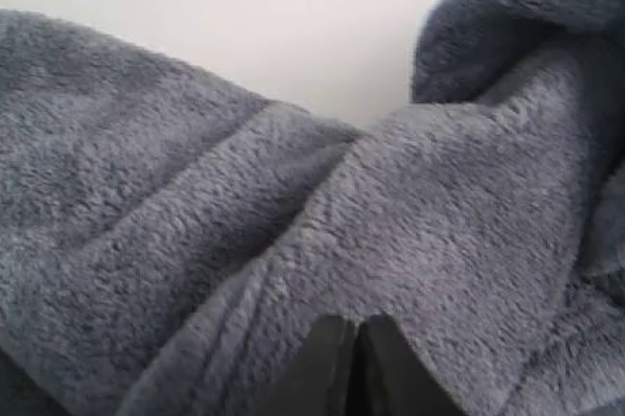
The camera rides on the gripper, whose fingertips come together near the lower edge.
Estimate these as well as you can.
Tell me the sideways offset of the towel at (571, 218) relative to the end effector.
57 mm to the right
In the direction the gripper is pointing, how far off is the towel at (571, 218)?
roughly 66 mm
State the up/down offset of the towel at (571, 218) from the gripper's pointing line in the gripper frame.
8 mm up
